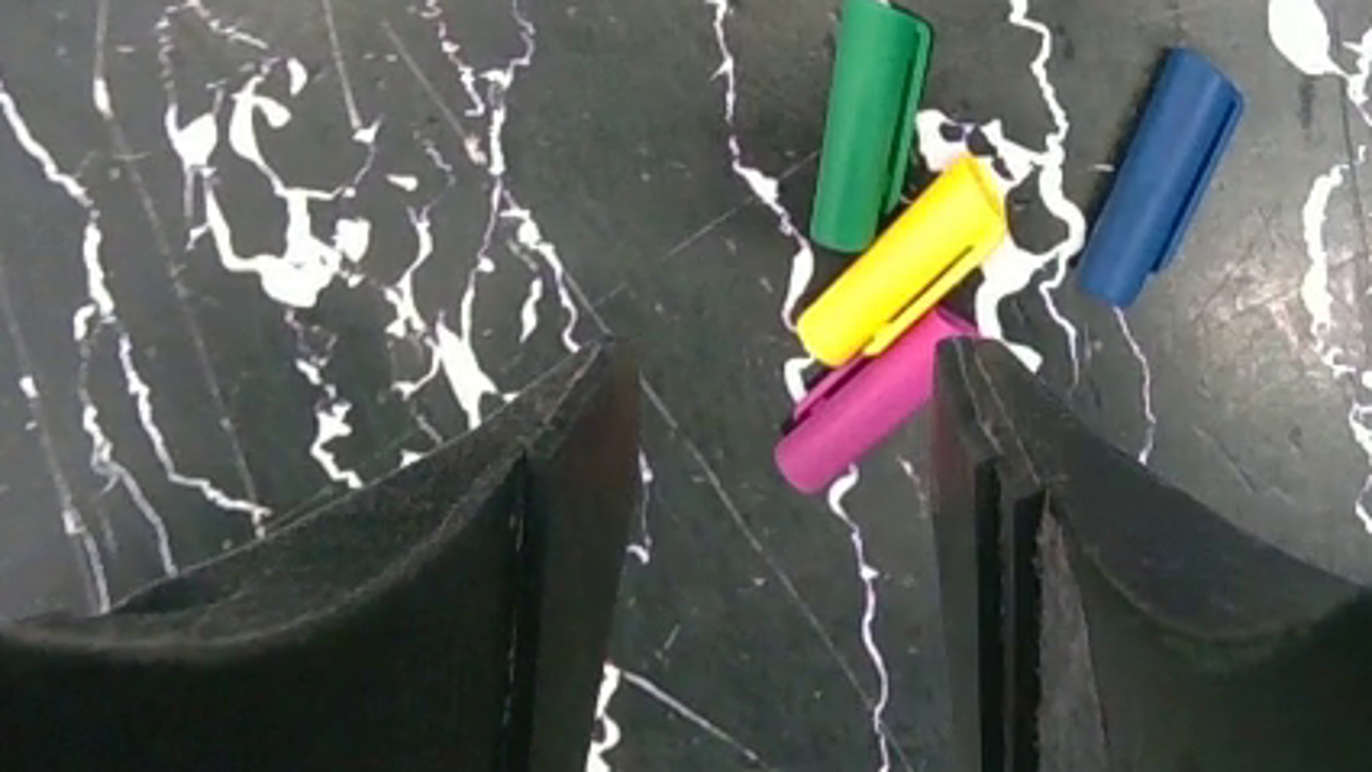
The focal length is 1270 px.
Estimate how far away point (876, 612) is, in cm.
23.6
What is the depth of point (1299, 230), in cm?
20.9
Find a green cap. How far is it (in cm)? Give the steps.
Location: (882, 50)
Edge pixels: (853, 249), (889, 6)
Apparent size = sqrt((889 - 853)**2 + (249 - 6)**2) = 246 px
Real size ~ 4.0 cm
Depth = focal length * real size / apparent size = 1270 * 4.0 / 246 = 20.7 cm
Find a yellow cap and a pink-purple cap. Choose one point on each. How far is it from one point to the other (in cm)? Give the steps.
Yellow cap: pixel (953, 227), depth ~ 20.8 cm
Pink-purple cap: pixel (866, 398), depth ~ 21.5 cm
Gap across the image ~ 3.2 cm
Depth gap = 21.5 - 20.8 = 0.7 cm
Straight-line distance = sqrt(gap across the image**2 + depth gap**2) = sqrt(3.2**2 + 0.7**2) = 3.3 cm
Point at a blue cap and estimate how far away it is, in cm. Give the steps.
Location: (1189, 114)
Edge pixels: (1109, 303), (1211, 65)
Apparent size = sqrt((1211 - 1109)**2 + (303 - 65)**2) = 259 px
Real size ~ 4.1 cm
Depth = focal length * real size / apparent size = 1270 * 4.1 / 259 = 20.1 cm
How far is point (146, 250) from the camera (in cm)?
23.8
